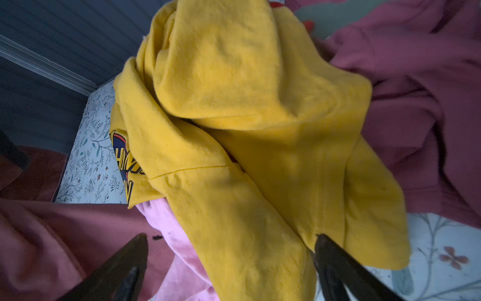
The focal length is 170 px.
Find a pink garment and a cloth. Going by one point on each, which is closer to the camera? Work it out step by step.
Pink garment: at (186, 284), depth ~ 18.6 cm
Cloth: at (228, 82), depth ~ 12.7 cm
Depths: 12.7 < 18.6
Closer: cloth
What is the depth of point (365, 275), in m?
0.066
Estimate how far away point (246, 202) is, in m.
0.120
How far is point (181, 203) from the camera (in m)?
0.131
